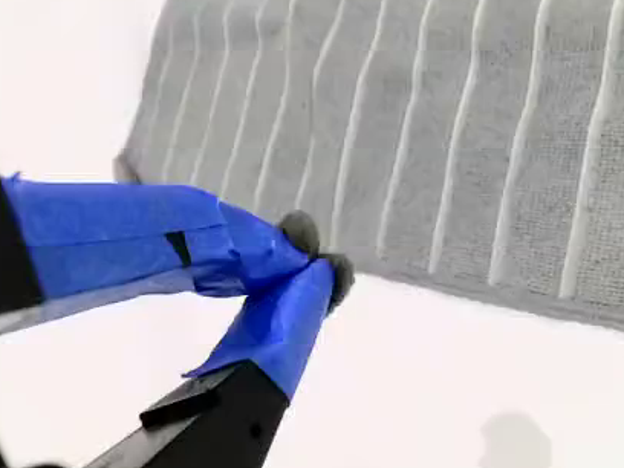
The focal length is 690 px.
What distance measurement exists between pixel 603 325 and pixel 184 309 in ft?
0.61

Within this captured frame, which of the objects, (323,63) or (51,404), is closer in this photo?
(323,63)

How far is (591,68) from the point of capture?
20.0 cm

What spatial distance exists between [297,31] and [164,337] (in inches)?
5.82

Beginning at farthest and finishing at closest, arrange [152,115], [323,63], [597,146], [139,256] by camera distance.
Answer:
1. [152,115]
2. [323,63]
3. [597,146]
4. [139,256]

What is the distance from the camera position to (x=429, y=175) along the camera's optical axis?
0.23m

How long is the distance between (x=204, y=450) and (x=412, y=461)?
152 millimetres

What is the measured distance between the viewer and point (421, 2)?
24.3cm

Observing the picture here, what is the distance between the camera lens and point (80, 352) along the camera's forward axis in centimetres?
36.5

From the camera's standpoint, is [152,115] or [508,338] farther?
[152,115]

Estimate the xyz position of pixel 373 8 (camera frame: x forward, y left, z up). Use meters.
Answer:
(0.256, -0.023, 0.085)

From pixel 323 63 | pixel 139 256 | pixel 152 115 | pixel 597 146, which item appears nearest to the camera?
pixel 139 256

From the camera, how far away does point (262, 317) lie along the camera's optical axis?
119 millimetres

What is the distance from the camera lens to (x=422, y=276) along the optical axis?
232 millimetres

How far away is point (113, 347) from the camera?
1.136 ft

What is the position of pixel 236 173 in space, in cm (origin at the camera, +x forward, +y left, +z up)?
(29.9, 3.2, 2.6)

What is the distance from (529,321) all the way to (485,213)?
37mm

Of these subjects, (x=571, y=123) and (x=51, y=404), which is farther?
(x=51, y=404)

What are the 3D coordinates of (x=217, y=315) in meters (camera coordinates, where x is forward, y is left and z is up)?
(0.300, 0.040, -0.034)

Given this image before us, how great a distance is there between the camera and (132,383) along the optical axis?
33.3cm

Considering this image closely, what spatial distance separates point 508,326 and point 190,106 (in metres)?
0.19

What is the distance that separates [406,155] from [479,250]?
1.73 inches

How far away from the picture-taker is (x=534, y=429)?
0.20 meters
